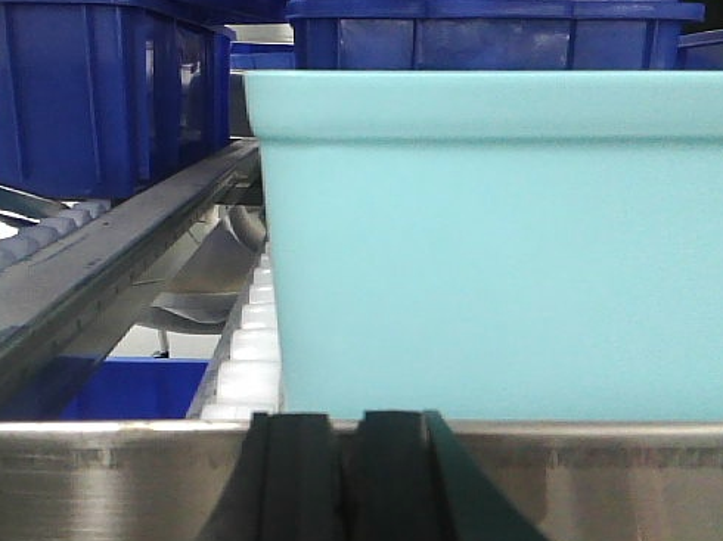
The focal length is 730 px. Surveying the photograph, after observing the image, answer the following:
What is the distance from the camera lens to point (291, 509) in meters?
0.09

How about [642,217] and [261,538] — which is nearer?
[261,538]

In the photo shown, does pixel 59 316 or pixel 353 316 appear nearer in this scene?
pixel 353 316

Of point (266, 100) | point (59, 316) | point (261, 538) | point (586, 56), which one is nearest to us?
point (261, 538)

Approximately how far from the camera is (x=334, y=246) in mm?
226

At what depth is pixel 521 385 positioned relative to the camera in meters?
0.24

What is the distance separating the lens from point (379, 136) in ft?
0.69

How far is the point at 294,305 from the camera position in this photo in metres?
0.24

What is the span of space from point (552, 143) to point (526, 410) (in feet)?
0.30

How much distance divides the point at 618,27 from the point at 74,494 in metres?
0.63

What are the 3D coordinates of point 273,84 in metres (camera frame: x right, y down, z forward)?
(-0.024, -0.051, 0.198)

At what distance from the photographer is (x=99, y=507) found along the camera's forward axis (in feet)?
0.65

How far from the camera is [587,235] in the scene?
225 mm

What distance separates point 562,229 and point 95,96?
46.5cm

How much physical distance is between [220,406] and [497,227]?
0.452 ft

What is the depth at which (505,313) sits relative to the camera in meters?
0.23

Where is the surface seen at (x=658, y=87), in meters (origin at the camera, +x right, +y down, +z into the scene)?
(0.081, -0.050, 0.203)

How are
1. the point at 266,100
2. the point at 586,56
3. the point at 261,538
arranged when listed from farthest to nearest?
1. the point at 586,56
2. the point at 266,100
3. the point at 261,538

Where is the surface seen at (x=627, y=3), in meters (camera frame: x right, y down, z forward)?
(0.235, -0.237, 0.655)

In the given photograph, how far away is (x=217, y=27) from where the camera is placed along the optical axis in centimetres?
83.7

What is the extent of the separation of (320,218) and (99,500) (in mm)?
101

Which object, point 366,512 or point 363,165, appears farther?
point 363,165
